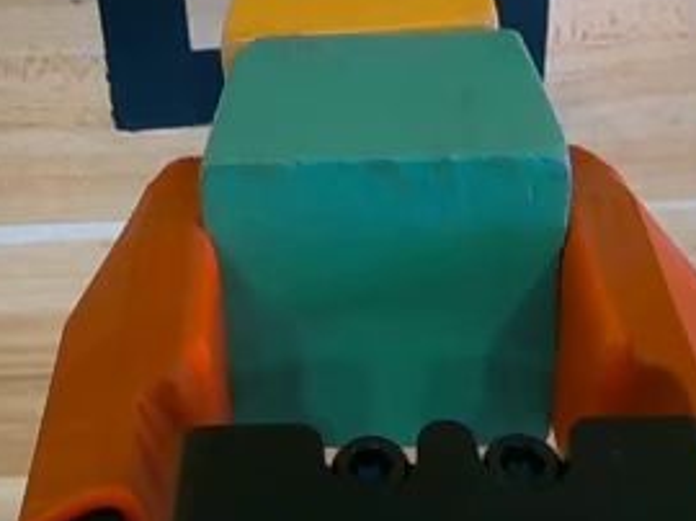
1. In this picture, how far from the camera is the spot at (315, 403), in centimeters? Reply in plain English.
The distance from the camera to the spot at (315, 403) is 12.8cm.
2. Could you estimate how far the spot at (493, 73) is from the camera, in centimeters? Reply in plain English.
The camera sees the spot at (493, 73) at a depth of 12.4cm.
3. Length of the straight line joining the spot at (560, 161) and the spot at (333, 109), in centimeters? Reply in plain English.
The distance from the spot at (560, 161) to the spot at (333, 109) is 2.7cm.
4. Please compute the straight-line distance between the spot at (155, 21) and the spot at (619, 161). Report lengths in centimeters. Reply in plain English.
From the spot at (155, 21) to the spot at (619, 161) it is 11.6cm.
